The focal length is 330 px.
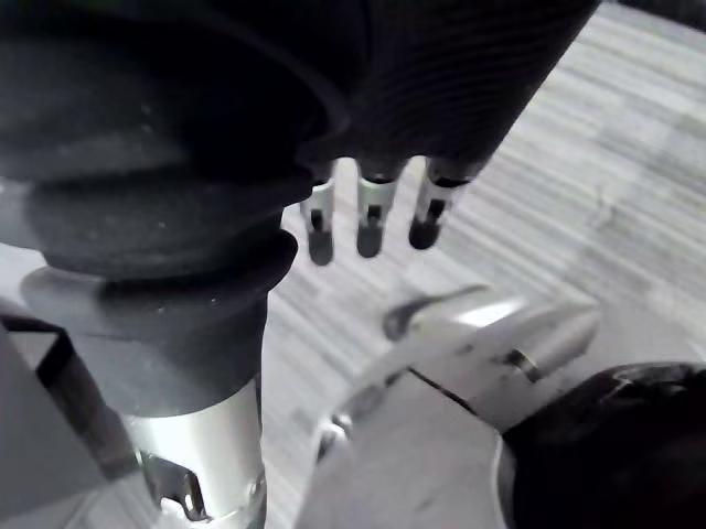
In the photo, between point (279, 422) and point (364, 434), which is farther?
point (279, 422)

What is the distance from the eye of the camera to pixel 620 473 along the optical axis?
0.459 ft

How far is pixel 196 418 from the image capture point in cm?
7.3

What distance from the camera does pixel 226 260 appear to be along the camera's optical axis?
6.0 cm

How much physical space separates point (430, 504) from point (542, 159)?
63.6 centimetres

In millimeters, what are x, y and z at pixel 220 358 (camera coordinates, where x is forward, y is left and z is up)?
(68, 25, -17)

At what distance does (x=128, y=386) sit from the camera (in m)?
0.065

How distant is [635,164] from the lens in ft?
1.809

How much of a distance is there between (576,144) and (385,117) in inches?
26.72

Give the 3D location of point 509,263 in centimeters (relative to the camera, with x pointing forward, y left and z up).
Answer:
(58.2, -28.6, 2.2)

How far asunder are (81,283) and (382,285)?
59.2 cm

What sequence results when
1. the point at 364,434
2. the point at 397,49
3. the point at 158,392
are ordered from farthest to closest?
the point at 364,434 → the point at 158,392 → the point at 397,49

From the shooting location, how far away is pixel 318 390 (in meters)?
0.641

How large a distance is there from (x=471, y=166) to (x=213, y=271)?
0.083 metres

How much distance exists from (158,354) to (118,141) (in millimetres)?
40

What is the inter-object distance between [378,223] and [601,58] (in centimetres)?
69.0

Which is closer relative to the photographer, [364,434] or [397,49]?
[397,49]

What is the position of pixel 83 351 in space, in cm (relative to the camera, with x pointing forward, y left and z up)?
(6.0, 4.7, -1.3)

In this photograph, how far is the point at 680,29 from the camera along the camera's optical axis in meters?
0.554

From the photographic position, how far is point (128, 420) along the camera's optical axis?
0.071 m

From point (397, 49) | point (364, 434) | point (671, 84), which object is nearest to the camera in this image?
point (397, 49)

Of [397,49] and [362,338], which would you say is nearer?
[397,49]

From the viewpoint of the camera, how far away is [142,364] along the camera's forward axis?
63 millimetres
